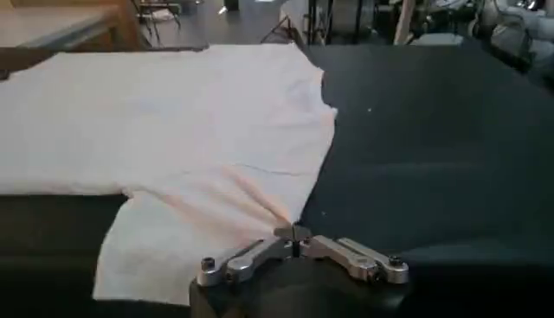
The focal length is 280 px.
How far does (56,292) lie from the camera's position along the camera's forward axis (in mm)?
238

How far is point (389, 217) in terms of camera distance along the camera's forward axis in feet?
0.921

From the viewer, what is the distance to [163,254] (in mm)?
245

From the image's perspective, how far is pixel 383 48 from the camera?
68.5 centimetres

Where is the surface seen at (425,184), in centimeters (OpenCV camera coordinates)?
(16.5, 2.4, 31.6)

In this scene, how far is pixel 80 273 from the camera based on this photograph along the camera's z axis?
0.782ft

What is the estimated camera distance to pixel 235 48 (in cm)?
69.5

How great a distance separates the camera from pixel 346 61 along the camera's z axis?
0.616 metres

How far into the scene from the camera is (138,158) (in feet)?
1.168

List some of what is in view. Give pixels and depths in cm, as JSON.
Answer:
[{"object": "shirt", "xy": [174, 122], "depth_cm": 42.6}]

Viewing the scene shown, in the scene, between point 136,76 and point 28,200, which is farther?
point 136,76

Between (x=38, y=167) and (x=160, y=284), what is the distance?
24.7cm

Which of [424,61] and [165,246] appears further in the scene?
[424,61]

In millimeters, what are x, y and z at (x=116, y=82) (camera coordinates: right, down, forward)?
(-320, -158, 550)

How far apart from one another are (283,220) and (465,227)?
17.6 cm

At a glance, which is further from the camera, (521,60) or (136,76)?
(521,60)

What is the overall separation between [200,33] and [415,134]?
3.954 m

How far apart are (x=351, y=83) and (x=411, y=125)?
162 mm
